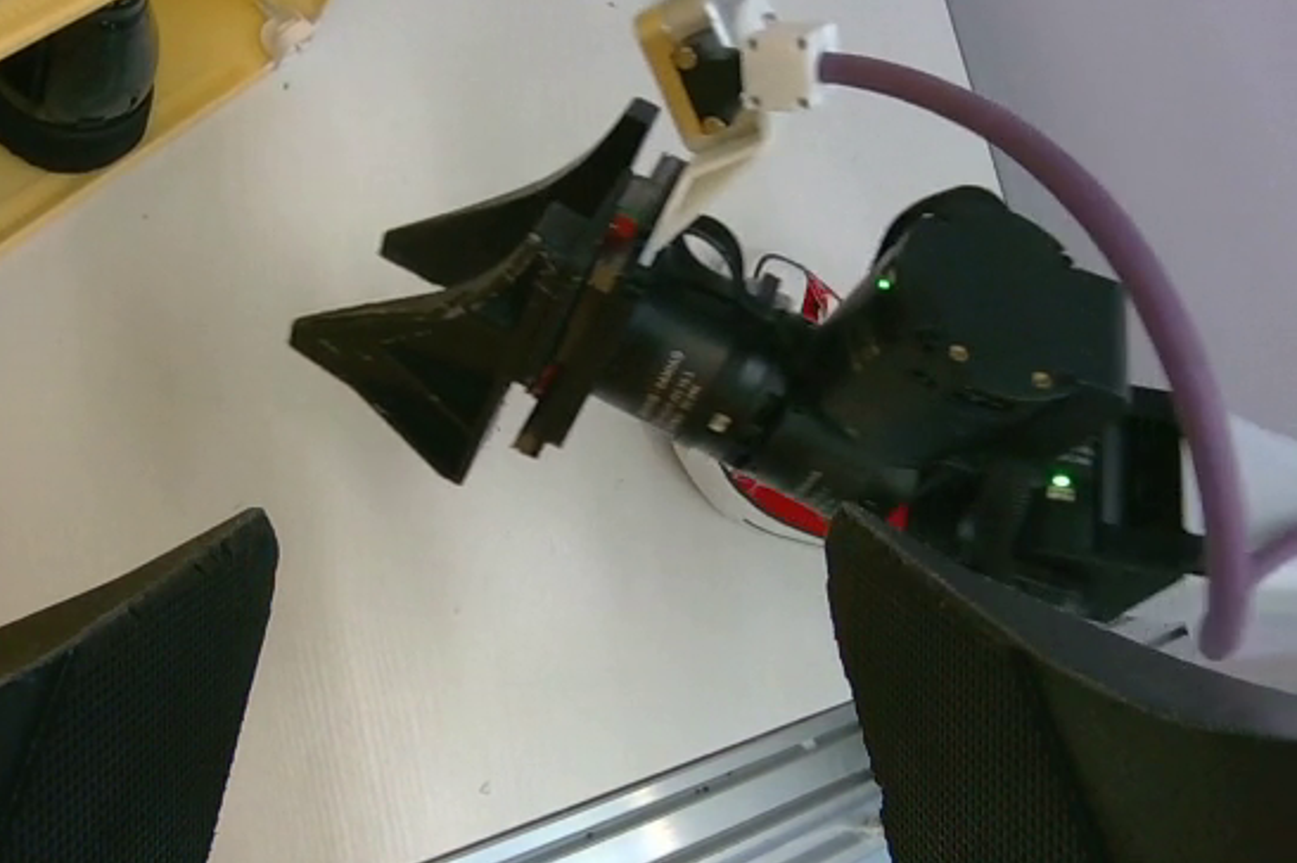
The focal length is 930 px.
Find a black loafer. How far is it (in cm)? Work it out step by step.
Pixel: (67, 105)
Endpoints: (1, 141), (158, 57)
Size in the image = sqrt((158 - 1)^2 + (141 - 57)^2) = 178 px
Real size ≈ 8.1 cm
Depth = focal length * real size / size in the image = 930 * 8.1 / 178 = 42.3 cm
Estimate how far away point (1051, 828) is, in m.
0.073
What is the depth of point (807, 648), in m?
0.604
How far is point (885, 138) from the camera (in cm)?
77.5
